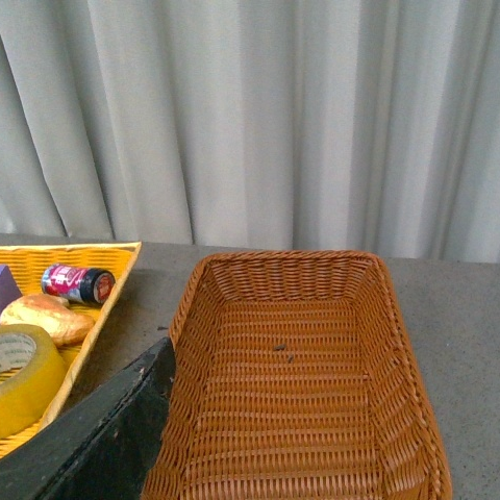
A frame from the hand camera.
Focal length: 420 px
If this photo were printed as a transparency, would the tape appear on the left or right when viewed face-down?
right
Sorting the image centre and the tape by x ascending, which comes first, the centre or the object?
the object
